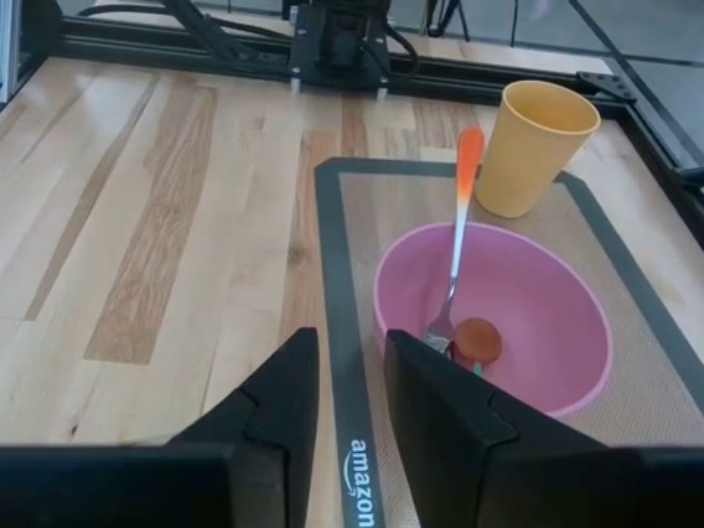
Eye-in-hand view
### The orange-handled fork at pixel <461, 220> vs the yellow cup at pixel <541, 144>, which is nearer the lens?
orange-handled fork

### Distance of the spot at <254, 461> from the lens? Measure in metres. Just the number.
0.041

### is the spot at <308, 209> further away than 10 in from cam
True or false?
True

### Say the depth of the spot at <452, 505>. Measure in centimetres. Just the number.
7.1

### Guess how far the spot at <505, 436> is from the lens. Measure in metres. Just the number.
0.062

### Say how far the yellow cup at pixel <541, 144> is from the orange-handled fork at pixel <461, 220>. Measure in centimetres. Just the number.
11.8

